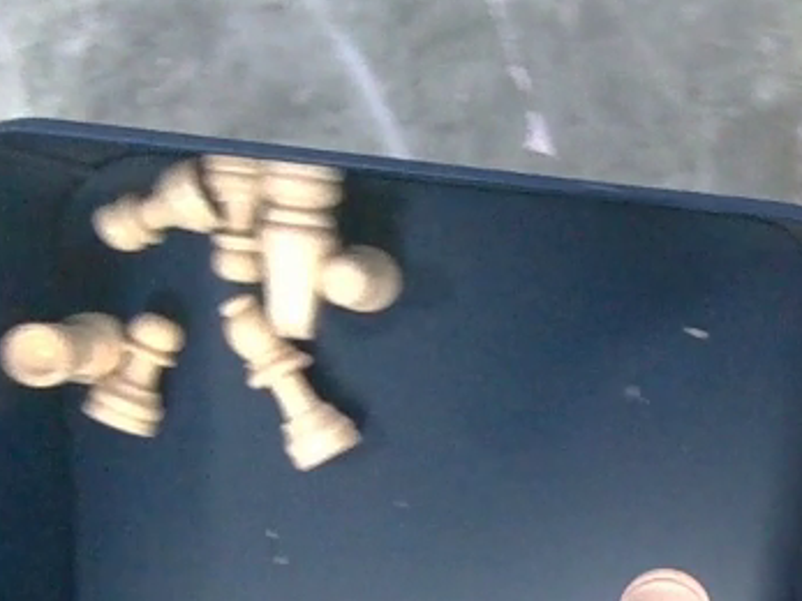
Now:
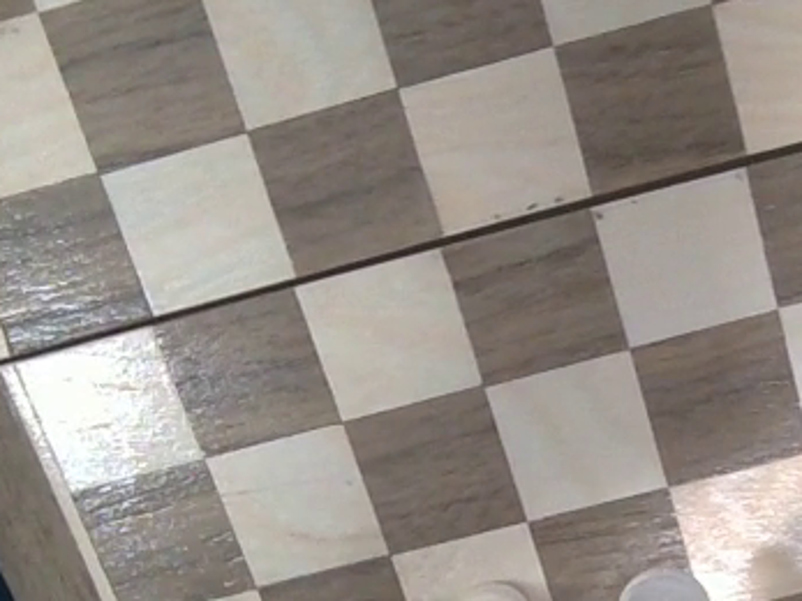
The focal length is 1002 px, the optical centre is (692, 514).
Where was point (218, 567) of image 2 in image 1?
out of view
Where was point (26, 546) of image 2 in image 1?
out of view
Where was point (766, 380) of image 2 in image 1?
out of view
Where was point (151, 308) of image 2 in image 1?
out of view
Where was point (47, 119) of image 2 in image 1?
out of view
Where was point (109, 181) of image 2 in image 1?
out of view
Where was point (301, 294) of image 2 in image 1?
out of view
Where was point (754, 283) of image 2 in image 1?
out of view
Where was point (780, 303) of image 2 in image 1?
out of view
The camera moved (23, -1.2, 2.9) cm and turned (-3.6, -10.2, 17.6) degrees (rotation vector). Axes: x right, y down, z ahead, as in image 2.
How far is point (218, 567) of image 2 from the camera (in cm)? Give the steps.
Same point in image 1: out of view, so can't triangulate
Estimated depth ≈ 21.4 cm
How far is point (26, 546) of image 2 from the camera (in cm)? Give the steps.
Same point in image 1: out of view, so can't triangulate
Estimated depth ≈ 21.3 cm
